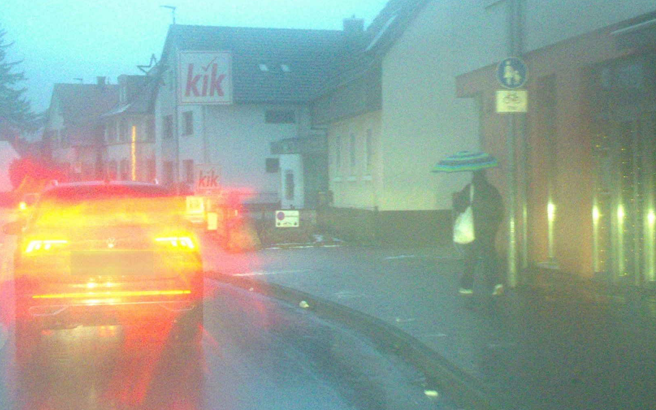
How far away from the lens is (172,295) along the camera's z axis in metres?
12.6

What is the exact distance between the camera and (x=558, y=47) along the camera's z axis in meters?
20.5

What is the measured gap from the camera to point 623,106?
727 inches

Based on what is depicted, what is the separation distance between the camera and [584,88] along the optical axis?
19608 millimetres

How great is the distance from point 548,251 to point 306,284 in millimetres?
4019

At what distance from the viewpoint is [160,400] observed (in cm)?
1254

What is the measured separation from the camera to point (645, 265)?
17.6 m

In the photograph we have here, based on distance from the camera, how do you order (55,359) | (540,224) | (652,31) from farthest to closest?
(540,224) → (652,31) → (55,359)

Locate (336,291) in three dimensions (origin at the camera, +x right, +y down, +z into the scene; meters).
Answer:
(0.11, 1.14, 18.54)

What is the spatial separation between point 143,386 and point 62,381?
714 mm

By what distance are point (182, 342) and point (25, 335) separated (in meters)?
1.39

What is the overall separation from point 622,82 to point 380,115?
59.8 ft

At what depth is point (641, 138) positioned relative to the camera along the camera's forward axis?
17547 mm

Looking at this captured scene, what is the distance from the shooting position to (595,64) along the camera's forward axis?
19.2 meters

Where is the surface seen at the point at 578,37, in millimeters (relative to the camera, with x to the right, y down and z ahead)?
(3571, -2373, 19819)

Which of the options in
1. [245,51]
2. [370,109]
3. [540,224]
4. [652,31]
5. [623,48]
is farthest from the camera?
[245,51]

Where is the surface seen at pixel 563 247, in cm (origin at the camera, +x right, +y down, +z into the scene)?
(361, 64, 2138)

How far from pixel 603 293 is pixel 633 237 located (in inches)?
48.3

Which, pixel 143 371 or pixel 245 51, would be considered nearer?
pixel 143 371

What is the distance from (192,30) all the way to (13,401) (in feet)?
131

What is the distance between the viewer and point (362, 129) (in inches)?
1547

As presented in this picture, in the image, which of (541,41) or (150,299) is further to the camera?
(541,41)

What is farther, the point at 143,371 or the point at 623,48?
the point at 623,48
